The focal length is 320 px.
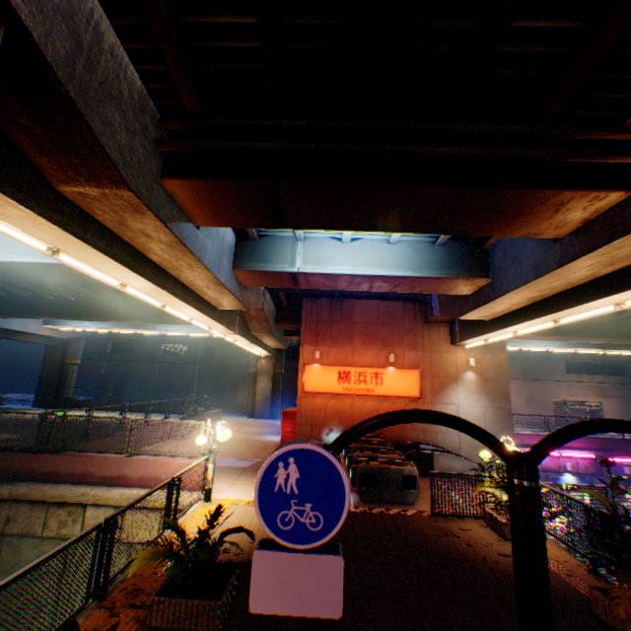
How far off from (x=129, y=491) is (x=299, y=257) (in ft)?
31.1

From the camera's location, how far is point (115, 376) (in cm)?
4331

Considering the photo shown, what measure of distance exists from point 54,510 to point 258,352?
19422 millimetres

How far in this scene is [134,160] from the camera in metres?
5.75

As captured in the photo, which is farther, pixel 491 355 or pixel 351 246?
pixel 491 355

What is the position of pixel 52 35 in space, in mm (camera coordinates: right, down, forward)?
(-3321, -3533, 3988)

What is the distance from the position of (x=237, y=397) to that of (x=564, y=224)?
40.7 meters

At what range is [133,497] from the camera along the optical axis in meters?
9.72

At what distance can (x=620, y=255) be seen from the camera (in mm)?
7371

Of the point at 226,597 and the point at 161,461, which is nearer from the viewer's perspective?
the point at 226,597

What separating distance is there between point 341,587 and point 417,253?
37.9ft

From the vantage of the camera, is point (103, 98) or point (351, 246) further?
point (351, 246)

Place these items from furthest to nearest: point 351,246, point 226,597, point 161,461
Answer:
point 351,246 → point 161,461 → point 226,597

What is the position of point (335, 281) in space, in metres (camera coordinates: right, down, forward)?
(0.82, -1.38, 12.77)

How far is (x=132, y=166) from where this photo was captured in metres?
5.70

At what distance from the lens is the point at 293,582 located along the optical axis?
67.7 inches

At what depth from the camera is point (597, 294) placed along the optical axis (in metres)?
8.70

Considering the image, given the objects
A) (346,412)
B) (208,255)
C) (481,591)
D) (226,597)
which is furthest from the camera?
(346,412)

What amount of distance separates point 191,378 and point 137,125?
41.5 meters

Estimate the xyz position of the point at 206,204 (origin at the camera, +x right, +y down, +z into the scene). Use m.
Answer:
(-2.62, -2.67, 7.59)

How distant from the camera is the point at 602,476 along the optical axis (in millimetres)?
20203

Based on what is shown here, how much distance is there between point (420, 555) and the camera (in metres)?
6.91

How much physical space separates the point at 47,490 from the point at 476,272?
1609 cm
